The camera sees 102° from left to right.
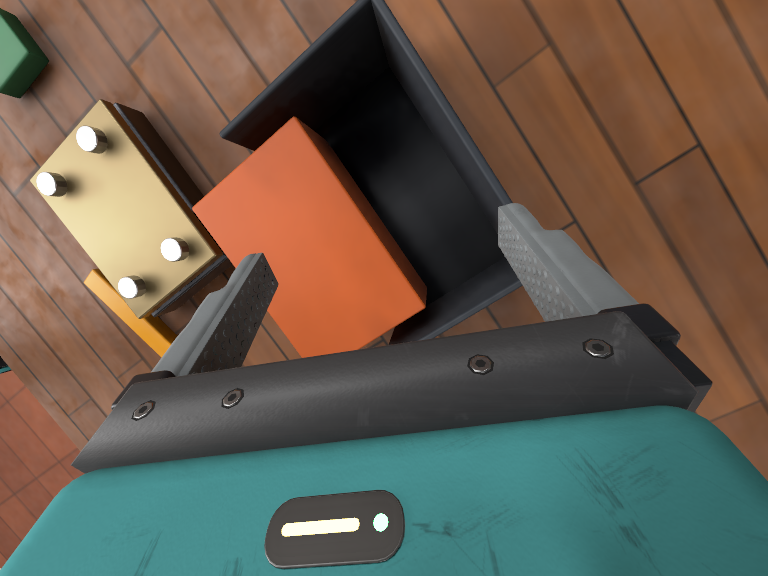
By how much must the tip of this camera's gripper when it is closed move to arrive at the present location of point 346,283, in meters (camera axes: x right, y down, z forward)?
(-0.025, 0.016, 0.075)

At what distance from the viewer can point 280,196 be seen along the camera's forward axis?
22.1 centimetres

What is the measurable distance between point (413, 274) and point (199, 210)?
0.555 feet

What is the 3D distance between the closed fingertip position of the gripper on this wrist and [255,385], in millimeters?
97

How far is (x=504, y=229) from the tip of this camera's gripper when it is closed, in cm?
5.7

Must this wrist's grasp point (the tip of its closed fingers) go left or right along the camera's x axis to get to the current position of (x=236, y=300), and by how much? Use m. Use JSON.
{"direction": "left", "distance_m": 0.056}

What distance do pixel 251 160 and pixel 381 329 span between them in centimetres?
15.0

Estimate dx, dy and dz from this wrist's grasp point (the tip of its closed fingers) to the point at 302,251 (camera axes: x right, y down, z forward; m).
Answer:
(-0.057, -0.007, 0.075)

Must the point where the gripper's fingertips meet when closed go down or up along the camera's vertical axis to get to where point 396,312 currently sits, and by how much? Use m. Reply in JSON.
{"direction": "down", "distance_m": 0.037}

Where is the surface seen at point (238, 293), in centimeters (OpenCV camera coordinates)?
(-5.8, 0.2, 12.6)

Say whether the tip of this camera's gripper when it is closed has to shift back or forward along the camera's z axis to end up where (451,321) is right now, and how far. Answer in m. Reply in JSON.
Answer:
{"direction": "forward", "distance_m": 0.060}

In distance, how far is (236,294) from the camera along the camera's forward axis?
12.5 centimetres

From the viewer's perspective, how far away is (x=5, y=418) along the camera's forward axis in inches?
63.62

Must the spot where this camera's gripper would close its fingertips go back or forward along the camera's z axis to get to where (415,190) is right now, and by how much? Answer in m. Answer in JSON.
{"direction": "forward", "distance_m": 0.123}

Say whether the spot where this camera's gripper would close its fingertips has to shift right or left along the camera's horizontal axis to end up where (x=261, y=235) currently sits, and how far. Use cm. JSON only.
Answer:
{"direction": "left", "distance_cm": 8.7}

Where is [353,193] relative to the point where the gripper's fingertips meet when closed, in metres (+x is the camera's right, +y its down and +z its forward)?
(-0.020, -0.051, 0.081)

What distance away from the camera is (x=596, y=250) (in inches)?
10.51

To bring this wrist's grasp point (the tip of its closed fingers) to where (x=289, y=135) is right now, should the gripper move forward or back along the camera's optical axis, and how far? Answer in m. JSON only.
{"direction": "forward", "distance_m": 0.060}

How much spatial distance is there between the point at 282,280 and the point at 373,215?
0.290 feet

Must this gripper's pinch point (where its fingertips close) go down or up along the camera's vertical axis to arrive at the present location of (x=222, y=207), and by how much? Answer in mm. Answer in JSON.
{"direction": "up", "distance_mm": 40}
